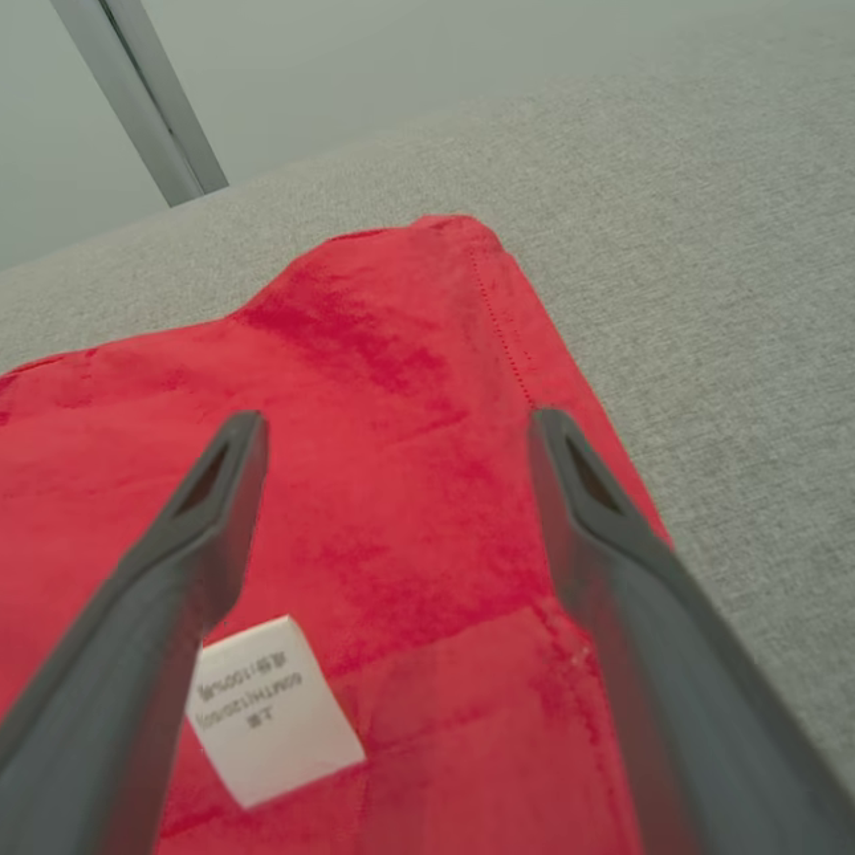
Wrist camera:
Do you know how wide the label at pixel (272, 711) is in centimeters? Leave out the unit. 2.6
